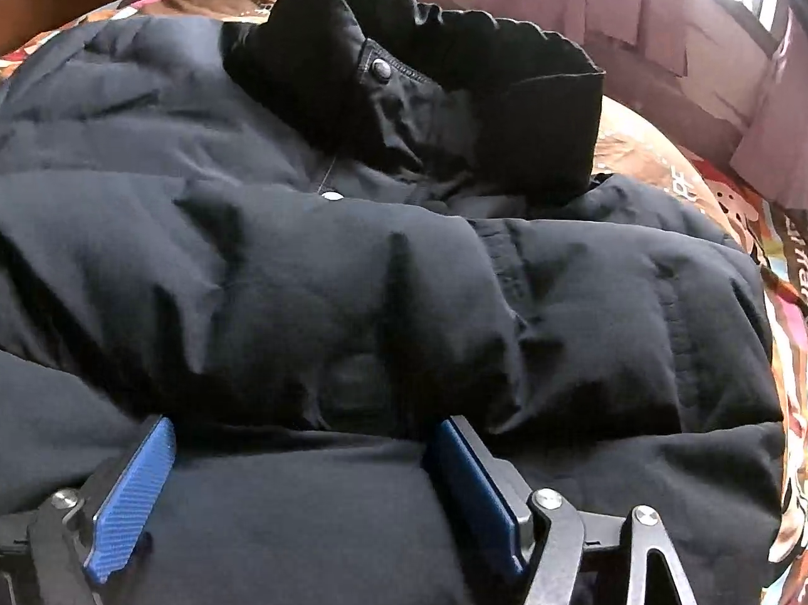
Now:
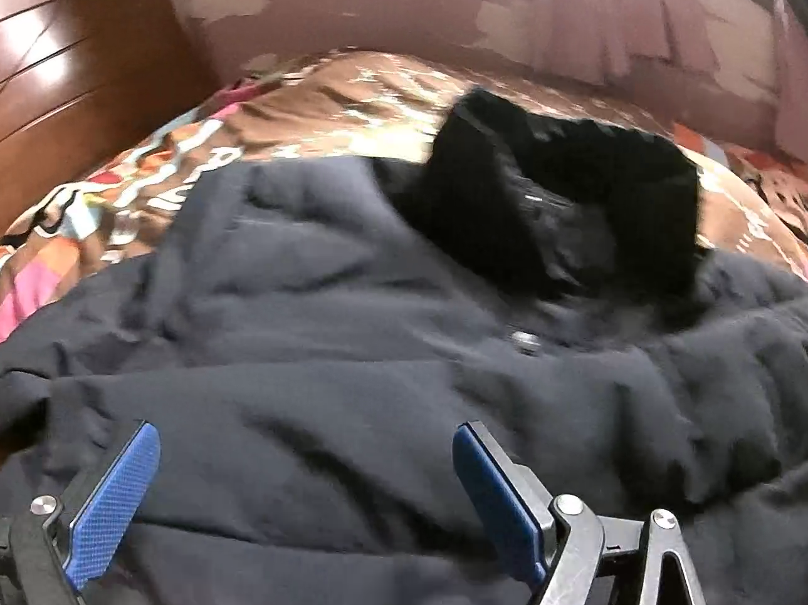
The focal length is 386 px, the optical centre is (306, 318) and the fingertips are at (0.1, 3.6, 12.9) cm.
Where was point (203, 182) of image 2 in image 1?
[60, 35]
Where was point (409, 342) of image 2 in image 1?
[165, 161]
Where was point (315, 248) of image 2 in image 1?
[122, 83]
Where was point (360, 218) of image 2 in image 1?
[171, 57]
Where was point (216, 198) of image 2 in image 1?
[61, 45]
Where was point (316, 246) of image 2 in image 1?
[123, 82]
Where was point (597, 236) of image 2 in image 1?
[458, 118]
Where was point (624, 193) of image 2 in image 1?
[505, 84]
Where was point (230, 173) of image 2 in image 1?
[91, 28]
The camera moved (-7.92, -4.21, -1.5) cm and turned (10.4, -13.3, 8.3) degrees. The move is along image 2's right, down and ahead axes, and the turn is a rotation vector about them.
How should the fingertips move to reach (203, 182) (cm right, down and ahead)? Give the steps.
In image 1: (60, 35)
Lens distortion: too large to triangulate
Depth ≈ 27.0 cm
Right of the camera ≈ -7.8 cm
Down from the camera ≈ -10.2 cm
From the fingertips = (right, down, depth) - fingertips = (-7.8, -10.2, 27.0) - (0.1, 3.6, 12.9) = (-7.9, -13.8, 14.1) cm
Would the fingertips close on that exact spot? no
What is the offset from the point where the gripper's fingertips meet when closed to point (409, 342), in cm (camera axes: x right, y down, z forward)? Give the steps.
In image 1: (165, 161)
Lens distortion: too large to triangulate
Depth ≈ 18.3 cm
Right of the camera = (x - centre x) × depth / focal length = (409 - 306) × 18.3 / 386 = 4.9 cm
Down from the camera = (y - centre y) × depth / focal length = (342 - 318) × 18.3 / 386 = 1.1 cm
From the fingertips = (right, down, depth) - fingertips = (4.9, 1.1, 18.3) - (0.1, 3.6, 12.9) = (4.8, -2.5, 5.4) cm
Would the fingertips close on that exact spot? no
